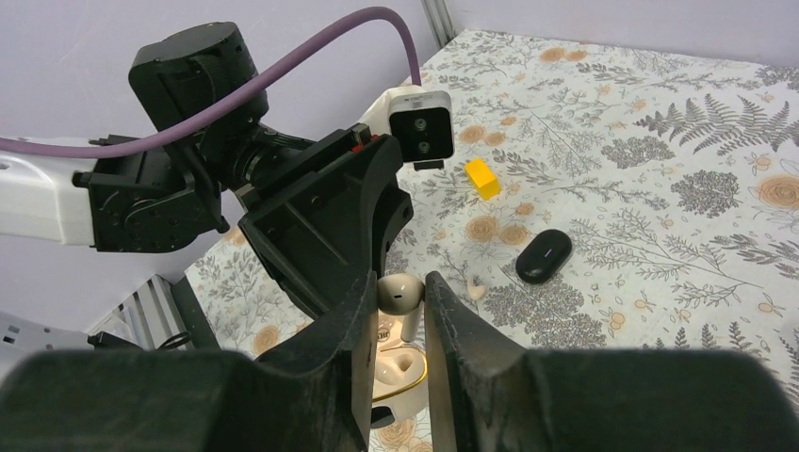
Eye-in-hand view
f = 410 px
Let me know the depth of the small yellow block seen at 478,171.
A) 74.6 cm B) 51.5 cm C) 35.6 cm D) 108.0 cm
B
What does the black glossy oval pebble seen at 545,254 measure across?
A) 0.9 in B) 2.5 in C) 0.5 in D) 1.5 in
D
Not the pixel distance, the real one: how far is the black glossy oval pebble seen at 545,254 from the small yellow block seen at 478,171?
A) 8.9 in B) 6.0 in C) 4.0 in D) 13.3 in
B
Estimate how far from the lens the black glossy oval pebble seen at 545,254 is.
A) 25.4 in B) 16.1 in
B
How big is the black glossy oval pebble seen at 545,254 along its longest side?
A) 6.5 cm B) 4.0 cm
A
